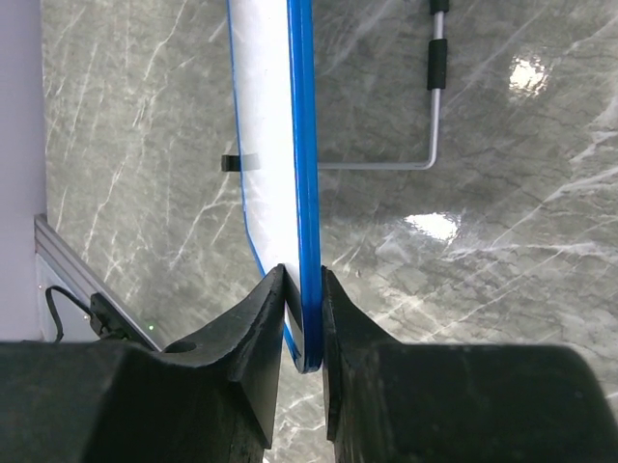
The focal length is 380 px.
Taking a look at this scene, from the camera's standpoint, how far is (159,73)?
0.365 meters

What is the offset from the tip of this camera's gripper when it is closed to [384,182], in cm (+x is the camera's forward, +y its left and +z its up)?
(10.9, -5.1, 5.0)

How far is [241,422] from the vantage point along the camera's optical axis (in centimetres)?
6.2

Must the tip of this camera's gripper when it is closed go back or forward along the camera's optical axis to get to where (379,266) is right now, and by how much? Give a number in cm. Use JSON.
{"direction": "forward", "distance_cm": 12.6}

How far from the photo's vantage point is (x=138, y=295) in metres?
0.491

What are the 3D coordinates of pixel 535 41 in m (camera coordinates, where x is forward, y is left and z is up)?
(0.192, -0.112, 0.096)

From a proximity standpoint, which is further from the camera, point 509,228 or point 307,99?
point 509,228

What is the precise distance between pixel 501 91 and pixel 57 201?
614mm

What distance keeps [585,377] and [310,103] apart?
0.099 metres

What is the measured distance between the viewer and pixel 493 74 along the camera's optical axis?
206 millimetres

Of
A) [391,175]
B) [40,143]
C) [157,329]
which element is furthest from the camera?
[40,143]

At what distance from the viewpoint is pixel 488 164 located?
218 millimetres

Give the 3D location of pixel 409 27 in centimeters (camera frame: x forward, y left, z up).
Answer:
(22.5, -5.6, 12.1)

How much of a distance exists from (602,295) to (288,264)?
0.176 metres

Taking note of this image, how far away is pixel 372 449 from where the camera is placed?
0.032 meters

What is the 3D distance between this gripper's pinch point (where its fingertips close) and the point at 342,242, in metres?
0.142

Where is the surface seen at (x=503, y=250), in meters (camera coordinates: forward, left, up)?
(0.224, -0.111, -0.012)

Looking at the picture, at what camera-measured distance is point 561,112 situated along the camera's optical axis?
19.3 centimetres

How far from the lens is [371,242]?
0.900 feet

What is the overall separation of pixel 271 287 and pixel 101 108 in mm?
426

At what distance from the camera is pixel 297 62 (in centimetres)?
11.1

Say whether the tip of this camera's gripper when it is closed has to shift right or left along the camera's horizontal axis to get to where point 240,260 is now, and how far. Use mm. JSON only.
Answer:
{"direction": "left", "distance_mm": 67}

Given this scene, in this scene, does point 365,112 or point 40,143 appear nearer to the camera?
point 365,112

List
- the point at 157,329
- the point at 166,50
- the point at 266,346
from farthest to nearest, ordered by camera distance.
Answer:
the point at 157,329
the point at 166,50
the point at 266,346

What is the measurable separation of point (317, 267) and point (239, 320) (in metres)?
0.036

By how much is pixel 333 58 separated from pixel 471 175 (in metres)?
0.121

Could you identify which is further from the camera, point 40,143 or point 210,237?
point 40,143
